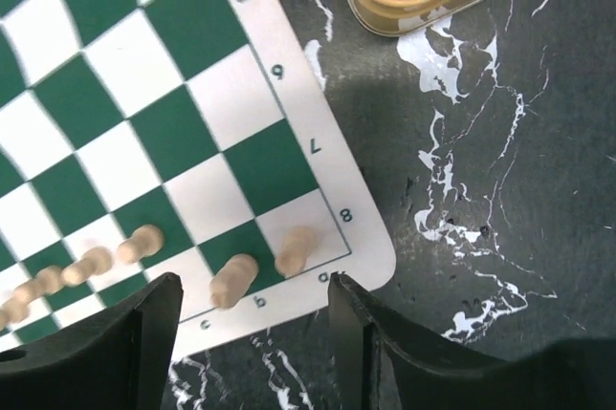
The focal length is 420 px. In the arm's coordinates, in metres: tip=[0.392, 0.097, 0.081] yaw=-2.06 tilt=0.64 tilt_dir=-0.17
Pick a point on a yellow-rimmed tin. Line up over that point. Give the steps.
Yellow-rimmed tin: at (385, 24)
Where the gripper would land: (282, 239)
Error right in the image ≈ 0.043 m
Error up in the image ≈ 0.094 m
Image right, in the arm's axes = (cos(yaw), sin(yaw)) = (cos(-2.06), sin(-2.06)) = (-0.470, -0.883)
Image up, in the arm's axes = (-sin(yaw), cos(yaw)) = (0.883, -0.470)
Move = error right · image right + error up · image up = 0.043 · (-0.470, -0.883) + 0.094 · (0.883, -0.470) = (0.063, -0.082) m
New position = tip + move = (0.392, 0.097) + (0.063, -0.082) = (0.455, 0.015) m
Distance to move = √(0.063² + (-0.082)²) = 0.103 m
Lined up already (within 0.02 m)? 0.103 ≥ 0.02, so no
